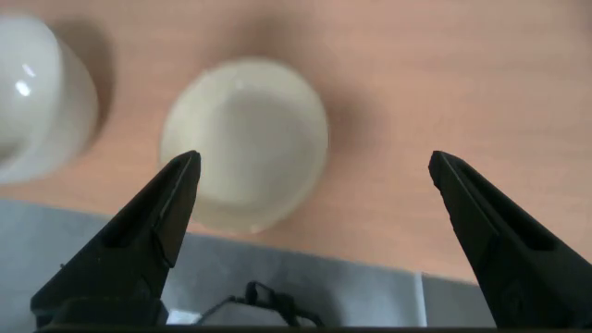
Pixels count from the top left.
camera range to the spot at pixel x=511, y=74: 214 mm
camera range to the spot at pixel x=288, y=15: 264 mm
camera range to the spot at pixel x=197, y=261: 977 mm
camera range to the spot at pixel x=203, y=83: 259 mm
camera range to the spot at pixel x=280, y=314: 870 mm
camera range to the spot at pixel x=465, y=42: 226 mm
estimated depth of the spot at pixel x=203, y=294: 953 mm
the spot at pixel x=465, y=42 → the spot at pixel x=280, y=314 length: 845 mm
